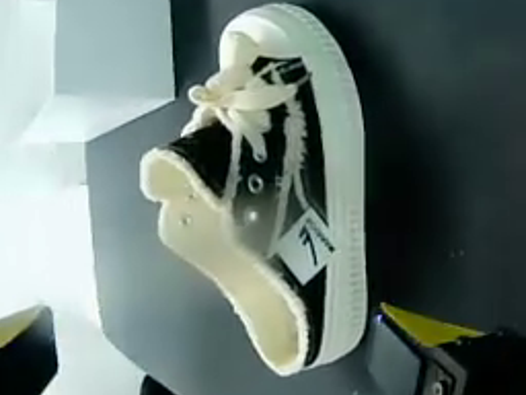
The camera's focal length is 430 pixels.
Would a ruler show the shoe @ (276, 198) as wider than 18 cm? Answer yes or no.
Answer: No
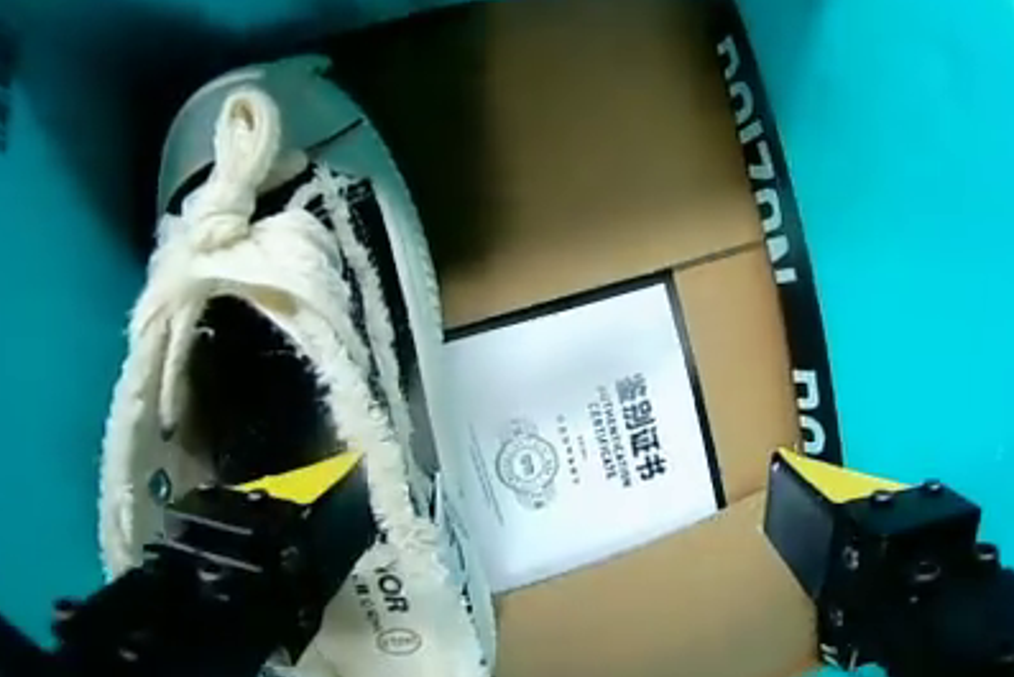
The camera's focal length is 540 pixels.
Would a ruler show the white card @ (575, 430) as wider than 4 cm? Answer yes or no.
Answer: Yes
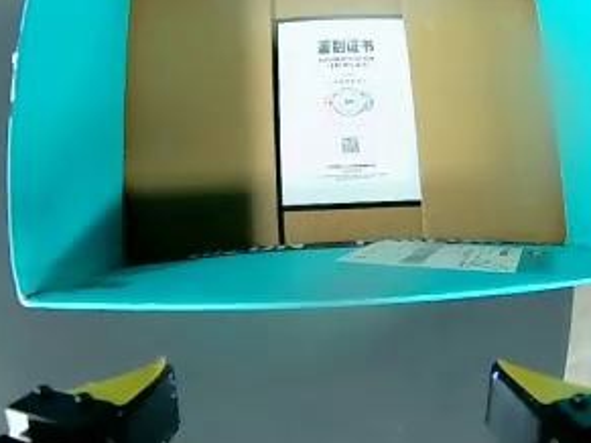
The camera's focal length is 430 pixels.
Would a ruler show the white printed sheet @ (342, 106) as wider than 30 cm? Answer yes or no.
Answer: No
